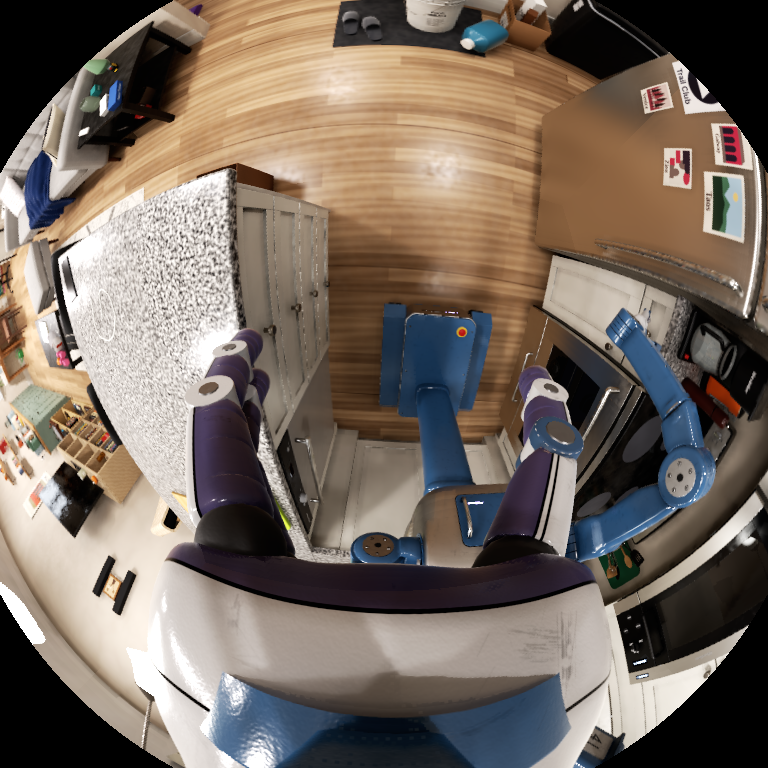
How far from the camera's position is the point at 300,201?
2.306 ft

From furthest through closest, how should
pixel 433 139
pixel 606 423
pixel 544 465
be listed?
1. pixel 433 139
2. pixel 606 423
3. pixel 544 465

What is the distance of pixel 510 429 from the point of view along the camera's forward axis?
4.657 ft

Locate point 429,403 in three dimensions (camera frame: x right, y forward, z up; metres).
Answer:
(0.197, 1.130, -0.085)

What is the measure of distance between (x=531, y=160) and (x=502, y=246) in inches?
21.24

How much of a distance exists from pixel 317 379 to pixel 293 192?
960mm

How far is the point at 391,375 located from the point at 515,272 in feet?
2.847

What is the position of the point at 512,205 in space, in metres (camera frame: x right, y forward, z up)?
(0.646, 1.005, 0.898)

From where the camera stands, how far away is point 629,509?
27.9 cm

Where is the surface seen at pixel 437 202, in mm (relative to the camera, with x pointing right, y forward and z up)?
(256, 1040, 870)

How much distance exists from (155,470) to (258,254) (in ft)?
3.286

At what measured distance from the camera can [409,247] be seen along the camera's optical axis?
1.172 meters

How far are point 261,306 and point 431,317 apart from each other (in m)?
0.728

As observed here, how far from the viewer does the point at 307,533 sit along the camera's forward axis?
41.18 inches

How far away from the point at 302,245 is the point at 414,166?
726 millimetres

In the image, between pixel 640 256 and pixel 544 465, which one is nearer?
pixel 544 465

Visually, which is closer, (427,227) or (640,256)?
(640,256)

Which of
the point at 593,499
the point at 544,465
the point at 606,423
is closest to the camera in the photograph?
the point at 544,465

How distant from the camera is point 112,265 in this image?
357mm

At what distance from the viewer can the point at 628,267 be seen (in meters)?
0.484

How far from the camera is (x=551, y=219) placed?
836 millimetres

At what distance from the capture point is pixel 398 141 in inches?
34.45
